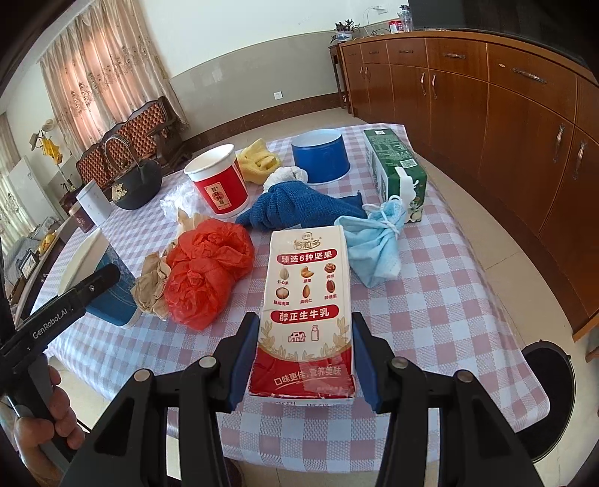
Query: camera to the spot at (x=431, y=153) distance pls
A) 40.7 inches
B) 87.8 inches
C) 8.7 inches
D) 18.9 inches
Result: A)
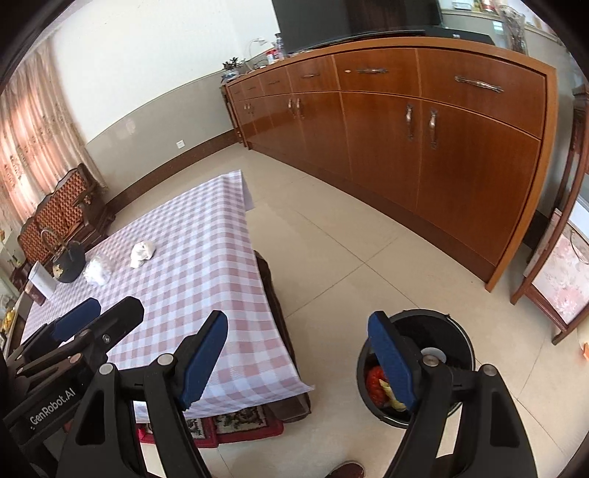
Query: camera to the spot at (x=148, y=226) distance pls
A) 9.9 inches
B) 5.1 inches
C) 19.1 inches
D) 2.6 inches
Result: C)
